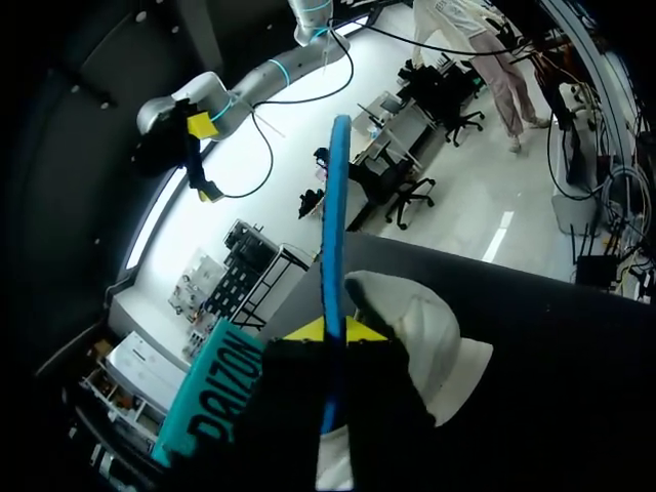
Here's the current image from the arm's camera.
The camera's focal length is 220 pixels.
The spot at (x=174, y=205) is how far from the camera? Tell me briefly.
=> About 2.68 meters.
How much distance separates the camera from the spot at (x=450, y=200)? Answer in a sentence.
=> The camera is 1.65 meters from the spot at (x=450, y=200).
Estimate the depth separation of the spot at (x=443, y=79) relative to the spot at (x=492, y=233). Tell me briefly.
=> 0.60 meters.
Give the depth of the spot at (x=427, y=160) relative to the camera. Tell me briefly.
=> About 2.66 meters from the camera.
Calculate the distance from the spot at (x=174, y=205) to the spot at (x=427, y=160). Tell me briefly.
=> Close to 3.82 meters.
